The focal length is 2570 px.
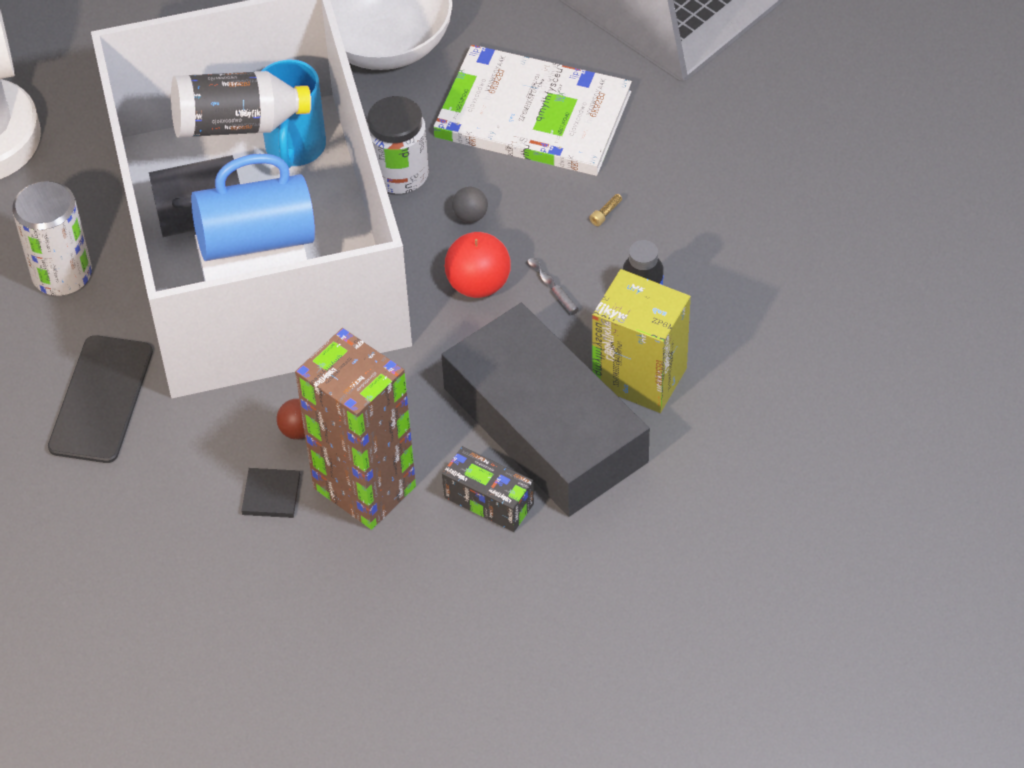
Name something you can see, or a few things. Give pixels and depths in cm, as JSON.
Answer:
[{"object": "box", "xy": [488, 488], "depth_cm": 257.4}]

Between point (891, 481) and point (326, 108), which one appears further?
point (326, 108)

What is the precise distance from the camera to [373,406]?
2.456 metres

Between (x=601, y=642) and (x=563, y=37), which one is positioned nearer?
(x=601, y=642)

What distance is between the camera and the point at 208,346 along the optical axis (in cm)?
265.1

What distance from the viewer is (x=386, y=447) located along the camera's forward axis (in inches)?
99.49

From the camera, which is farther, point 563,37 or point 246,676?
point 563,37

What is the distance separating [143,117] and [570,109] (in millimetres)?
482

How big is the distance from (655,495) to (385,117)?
1.718ft

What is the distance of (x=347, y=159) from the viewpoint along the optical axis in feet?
9.479

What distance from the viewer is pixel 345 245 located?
281.7 cm

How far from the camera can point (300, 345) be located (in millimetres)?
2688

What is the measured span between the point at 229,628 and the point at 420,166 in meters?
0.593

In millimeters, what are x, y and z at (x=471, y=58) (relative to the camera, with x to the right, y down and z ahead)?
(-47, -374, 2955)

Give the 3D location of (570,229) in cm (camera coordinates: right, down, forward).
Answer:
(6.4, -17.0, 282.6)

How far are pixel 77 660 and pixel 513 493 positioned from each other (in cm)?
46.0

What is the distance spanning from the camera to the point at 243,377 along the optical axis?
8.883ft

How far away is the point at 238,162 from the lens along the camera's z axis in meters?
2.636
